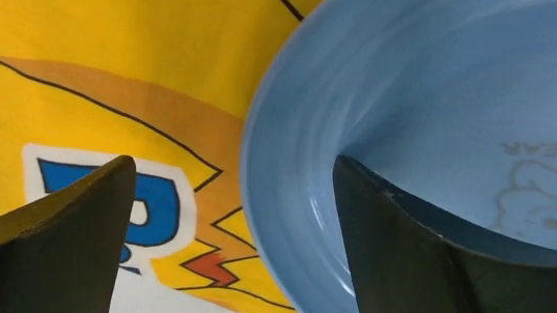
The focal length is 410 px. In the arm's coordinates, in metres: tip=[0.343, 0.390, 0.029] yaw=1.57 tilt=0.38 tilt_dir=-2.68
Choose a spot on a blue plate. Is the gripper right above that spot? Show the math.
Blue plate: at (432, 72)
Where the gripper would land: (237, 150)
Gap right in the picture ≈ 0.060 m
Gap up in the picture ≈ 0.041 m
Picture right, in the arm's axes = (cos(yaw), sin(yaw)) = (cos(1.57), sin(1.57)) = (0.001, 1.000)
Picture up, in the arm's axes = (-sin(yaw), cos(yaw)) = (-1.000, 0.001)
Move = gap right * picture right + gap up * picture up = 0.060 * (0.001, 1.000) + 0.041 * (-1.000, 0.001) = (-0.041, 0.060) m
Goal = tip + move = (0.343, 0.390) + (-0.041, 0.060) = (0.302, 0.450) m
Distance to move = sqrt((-0.041)^2 + 0.060^2) = 0.073 m
Lined up (within 0.02 m)? 0.073 >= 0.02, so no
